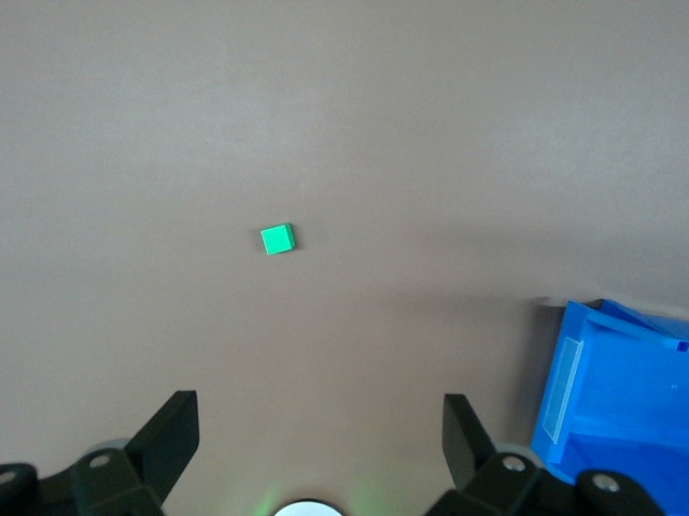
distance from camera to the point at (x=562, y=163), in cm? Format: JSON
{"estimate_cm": 57.0}
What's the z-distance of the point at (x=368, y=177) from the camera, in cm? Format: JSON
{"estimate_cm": 58.7}
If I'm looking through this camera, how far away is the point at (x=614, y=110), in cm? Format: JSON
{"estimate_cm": 55.4}
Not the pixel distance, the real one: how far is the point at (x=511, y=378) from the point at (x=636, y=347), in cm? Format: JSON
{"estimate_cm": 18.3}
